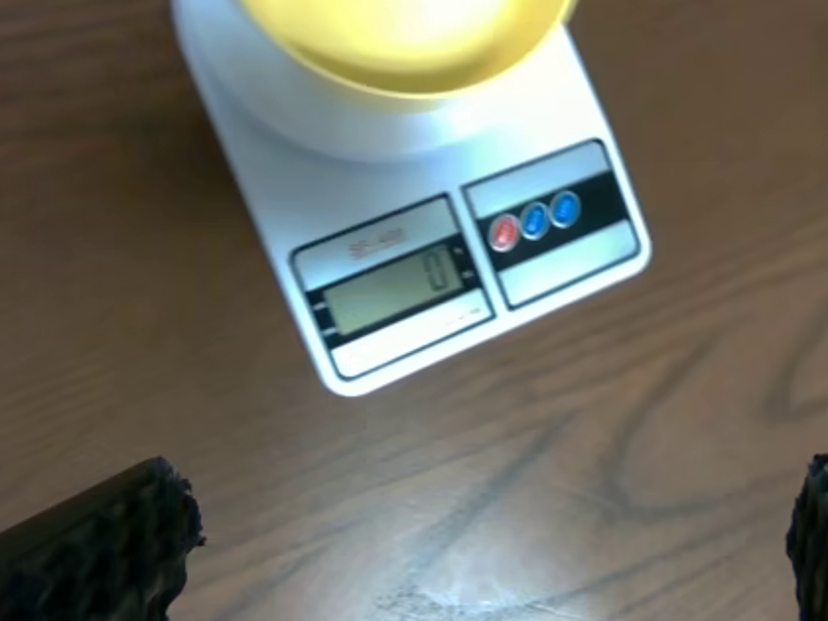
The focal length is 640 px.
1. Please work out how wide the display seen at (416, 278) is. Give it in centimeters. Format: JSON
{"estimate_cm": 1.9}
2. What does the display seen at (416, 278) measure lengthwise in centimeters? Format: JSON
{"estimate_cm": 5.1}
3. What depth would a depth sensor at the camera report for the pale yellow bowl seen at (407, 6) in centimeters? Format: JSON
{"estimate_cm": 24.2}
